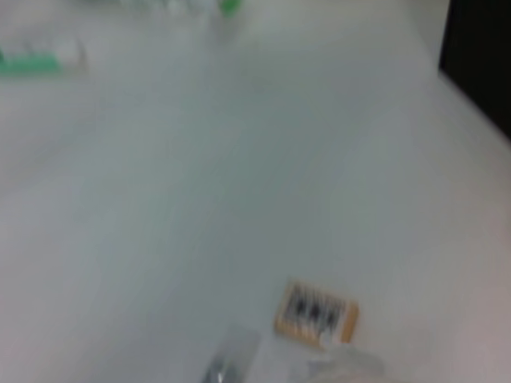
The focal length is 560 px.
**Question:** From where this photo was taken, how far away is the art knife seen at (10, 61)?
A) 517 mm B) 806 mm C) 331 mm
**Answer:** C) 331 mm

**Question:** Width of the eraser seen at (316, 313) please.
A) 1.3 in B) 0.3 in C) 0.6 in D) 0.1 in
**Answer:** A) 1.3 in

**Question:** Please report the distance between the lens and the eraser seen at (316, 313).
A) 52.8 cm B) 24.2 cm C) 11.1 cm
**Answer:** B) 24.2 cm

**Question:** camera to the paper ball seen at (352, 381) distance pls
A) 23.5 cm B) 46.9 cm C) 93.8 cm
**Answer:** A) 23.5 cm

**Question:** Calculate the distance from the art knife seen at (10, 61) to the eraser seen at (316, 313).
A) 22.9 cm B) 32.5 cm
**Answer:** A) 22.9 cm

